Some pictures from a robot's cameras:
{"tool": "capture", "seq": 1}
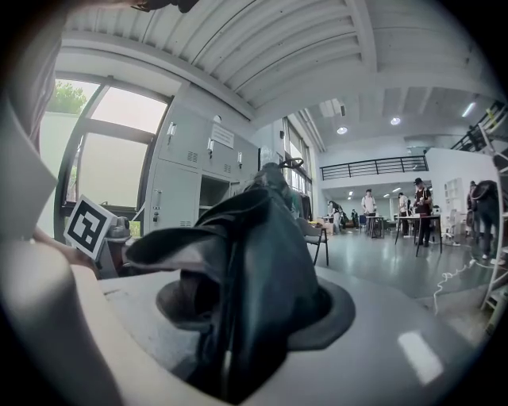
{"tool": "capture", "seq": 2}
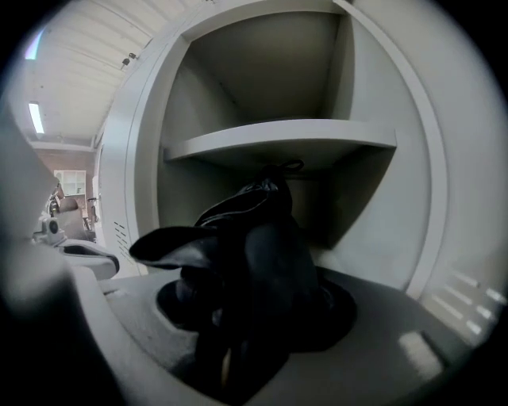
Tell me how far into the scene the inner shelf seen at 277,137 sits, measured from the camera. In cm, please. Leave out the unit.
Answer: 10
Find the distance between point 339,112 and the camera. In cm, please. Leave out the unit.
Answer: 18
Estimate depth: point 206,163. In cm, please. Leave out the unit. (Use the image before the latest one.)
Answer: 79
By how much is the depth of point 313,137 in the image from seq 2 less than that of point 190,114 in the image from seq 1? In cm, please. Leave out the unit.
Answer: 58
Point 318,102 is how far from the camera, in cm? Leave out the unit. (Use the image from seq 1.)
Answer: 122
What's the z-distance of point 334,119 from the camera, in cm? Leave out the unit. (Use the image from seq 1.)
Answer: 370
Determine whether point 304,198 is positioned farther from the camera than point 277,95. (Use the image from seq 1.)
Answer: Yep.
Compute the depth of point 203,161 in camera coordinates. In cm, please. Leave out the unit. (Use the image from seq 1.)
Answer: 77
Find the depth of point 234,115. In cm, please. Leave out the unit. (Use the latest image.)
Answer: 33
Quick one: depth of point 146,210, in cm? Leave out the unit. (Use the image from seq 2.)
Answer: 11
